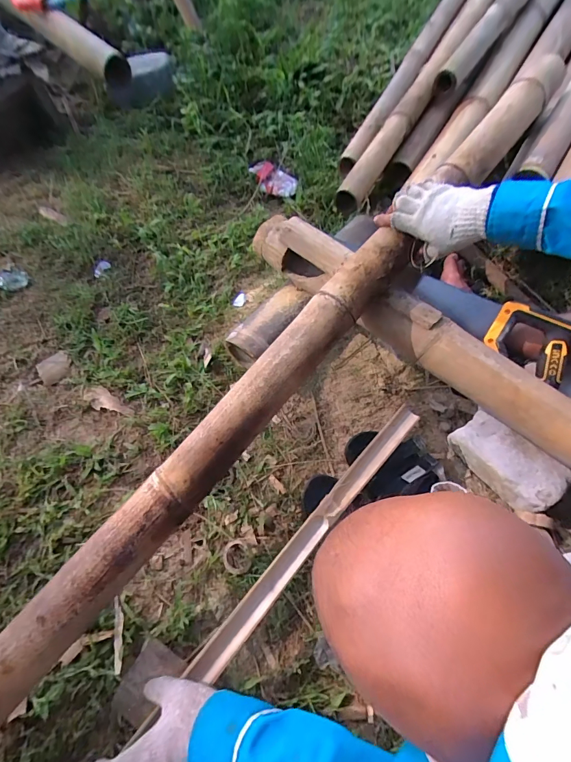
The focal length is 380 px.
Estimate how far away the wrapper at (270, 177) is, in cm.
102.2
